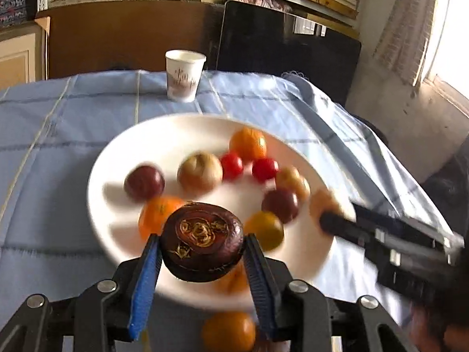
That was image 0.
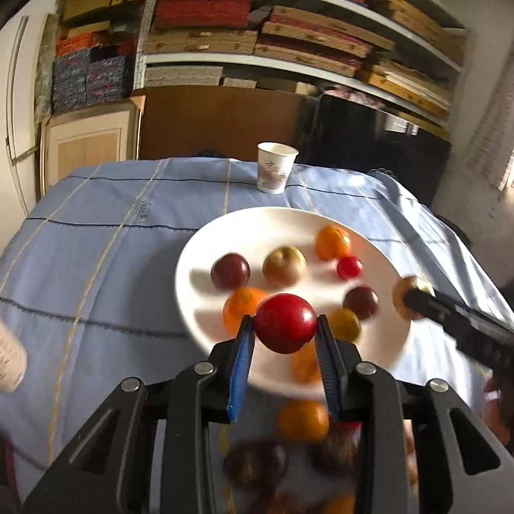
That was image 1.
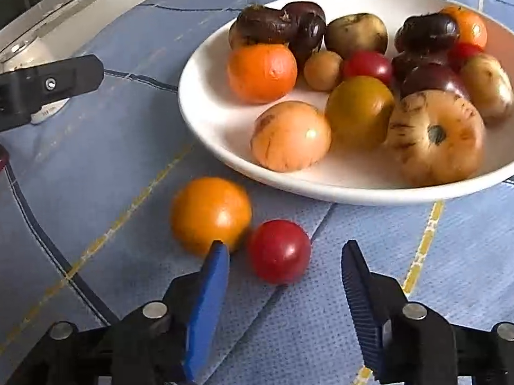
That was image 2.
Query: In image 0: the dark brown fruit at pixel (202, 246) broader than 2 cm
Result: Yes.
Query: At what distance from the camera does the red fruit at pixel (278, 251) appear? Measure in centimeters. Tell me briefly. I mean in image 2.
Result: Roughly 12.9 cm from the viewpoint.
